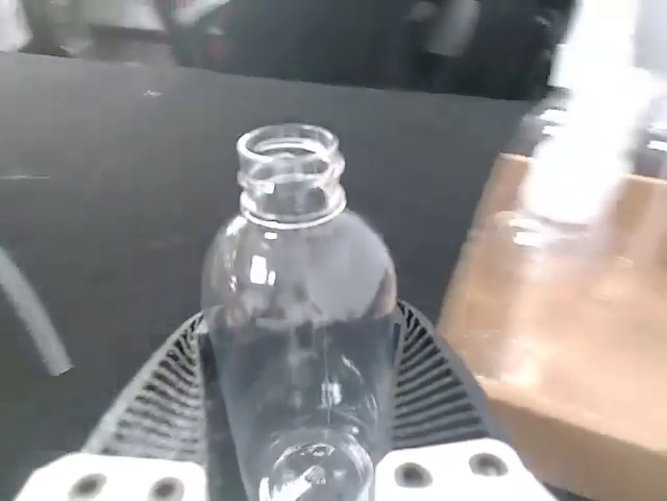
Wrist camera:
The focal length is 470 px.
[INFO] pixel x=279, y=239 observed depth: 12.4 centimetres
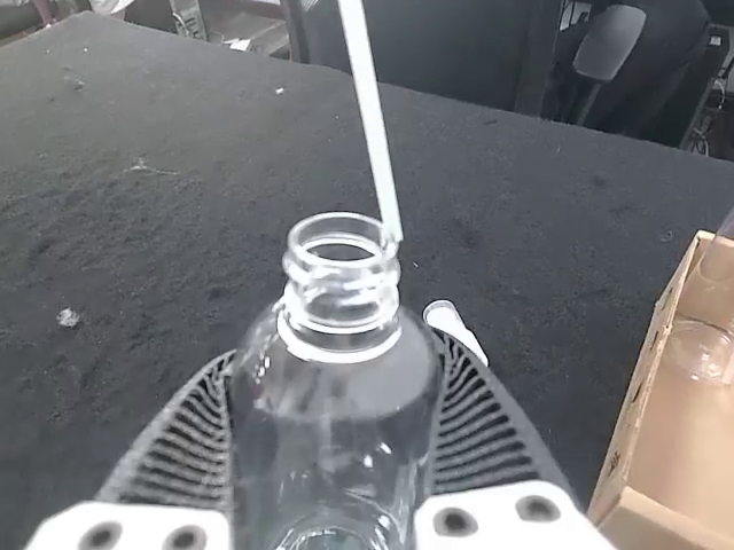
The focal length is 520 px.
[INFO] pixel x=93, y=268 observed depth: 35.4 centimetres
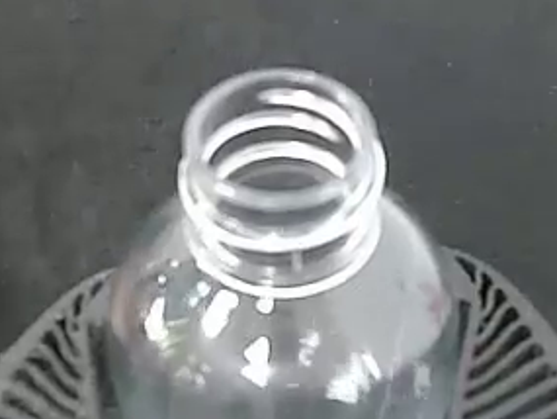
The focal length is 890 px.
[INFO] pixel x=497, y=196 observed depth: 23.6 centimetres
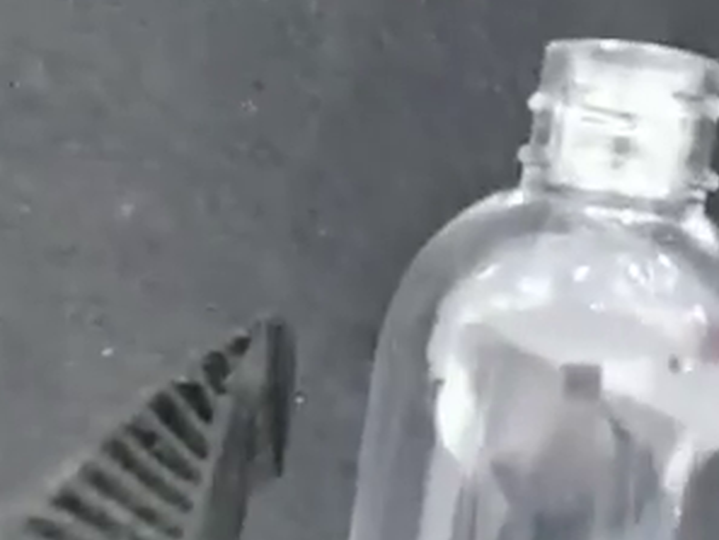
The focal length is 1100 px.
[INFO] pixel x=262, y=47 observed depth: 13.7 centimetres
